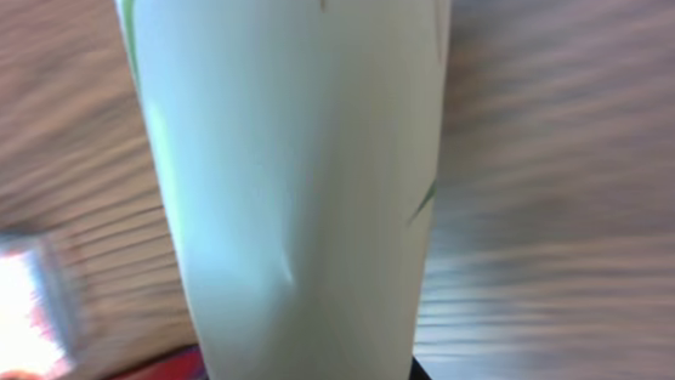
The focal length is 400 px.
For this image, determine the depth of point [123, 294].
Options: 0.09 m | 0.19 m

0.19 m

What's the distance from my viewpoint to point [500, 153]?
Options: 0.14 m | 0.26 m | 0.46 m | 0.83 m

0.14 m

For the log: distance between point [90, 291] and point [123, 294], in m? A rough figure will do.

0.02 m

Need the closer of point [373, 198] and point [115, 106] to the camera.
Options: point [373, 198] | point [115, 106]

point [373, 198]

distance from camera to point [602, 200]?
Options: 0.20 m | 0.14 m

0.14 m

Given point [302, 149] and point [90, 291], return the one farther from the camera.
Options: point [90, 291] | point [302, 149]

point [90, 291]

